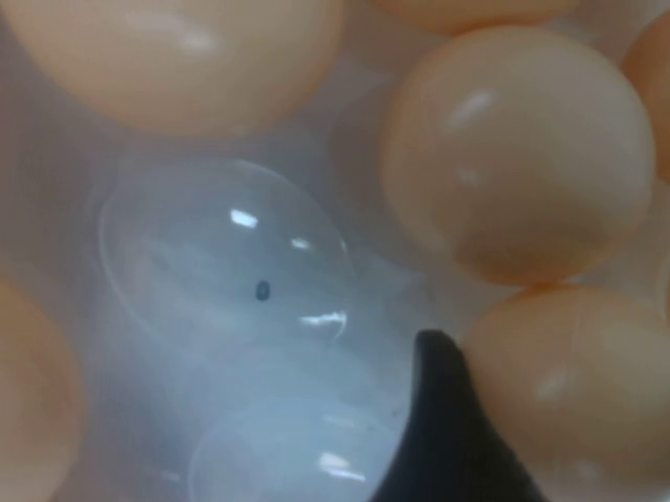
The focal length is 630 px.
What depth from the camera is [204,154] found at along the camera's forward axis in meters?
0.139

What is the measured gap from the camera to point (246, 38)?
89 millimetres

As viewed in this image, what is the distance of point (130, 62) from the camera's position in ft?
0.287

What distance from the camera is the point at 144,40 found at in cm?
8.6

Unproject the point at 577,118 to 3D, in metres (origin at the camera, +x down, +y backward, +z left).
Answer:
(-0.021, -0.098, -0.038)

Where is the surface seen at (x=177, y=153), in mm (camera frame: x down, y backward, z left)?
(-23, -137, 32)

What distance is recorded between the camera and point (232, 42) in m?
0.088

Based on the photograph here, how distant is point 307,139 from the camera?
14.4 centimetres

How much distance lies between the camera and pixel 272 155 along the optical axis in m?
0.142

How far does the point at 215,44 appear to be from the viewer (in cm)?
8.8

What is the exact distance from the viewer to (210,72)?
9.0 cm
